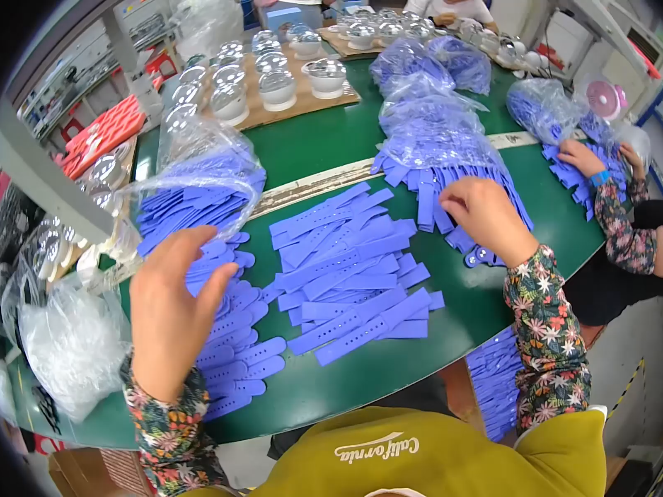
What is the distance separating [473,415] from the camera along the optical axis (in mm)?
449

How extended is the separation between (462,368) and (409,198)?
403 mm

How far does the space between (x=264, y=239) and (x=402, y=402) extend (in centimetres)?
35.3

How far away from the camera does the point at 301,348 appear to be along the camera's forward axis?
296mm

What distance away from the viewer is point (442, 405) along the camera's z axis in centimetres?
38.8

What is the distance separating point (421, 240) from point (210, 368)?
0.395 meters

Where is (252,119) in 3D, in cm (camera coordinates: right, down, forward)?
(-16.9, -27.0, 46.8)

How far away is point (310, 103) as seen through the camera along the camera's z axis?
473 millimetres

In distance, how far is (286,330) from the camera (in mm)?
315

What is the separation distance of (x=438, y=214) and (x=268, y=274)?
0.842 feet

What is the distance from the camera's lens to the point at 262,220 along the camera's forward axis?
379mm

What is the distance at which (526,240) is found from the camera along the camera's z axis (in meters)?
0.210

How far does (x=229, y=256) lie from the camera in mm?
336

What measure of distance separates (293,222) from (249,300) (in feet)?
0.416

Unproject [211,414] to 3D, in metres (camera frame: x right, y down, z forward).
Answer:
(-0.169, 0.221, 0.265)

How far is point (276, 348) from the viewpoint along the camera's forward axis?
30.0 cm

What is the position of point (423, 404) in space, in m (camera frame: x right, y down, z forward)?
(0.160, 0.281, 0.375)
